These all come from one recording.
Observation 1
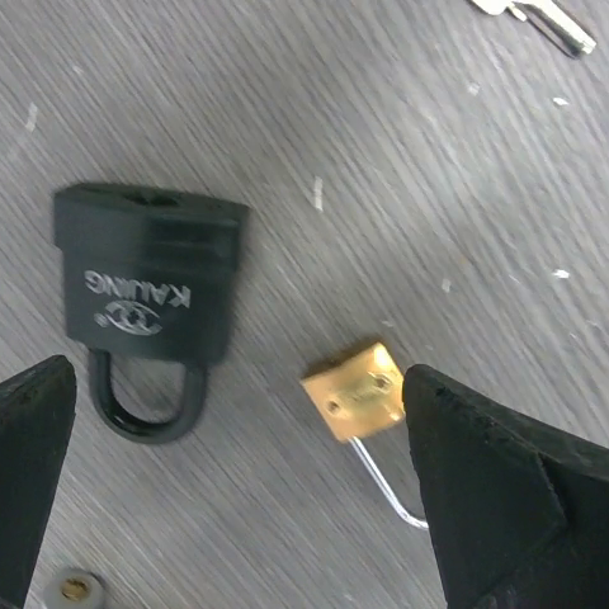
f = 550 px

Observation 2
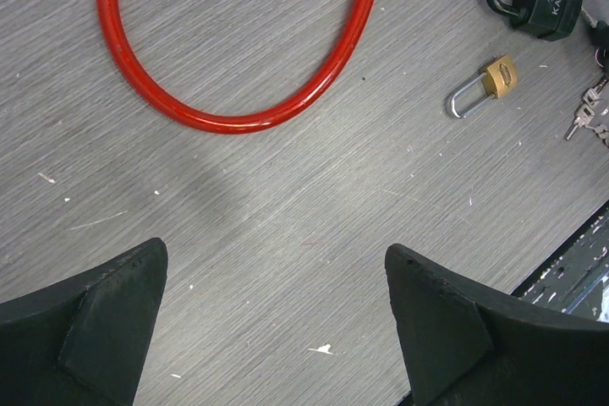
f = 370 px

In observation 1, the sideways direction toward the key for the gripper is right.
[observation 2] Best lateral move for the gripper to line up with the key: right.
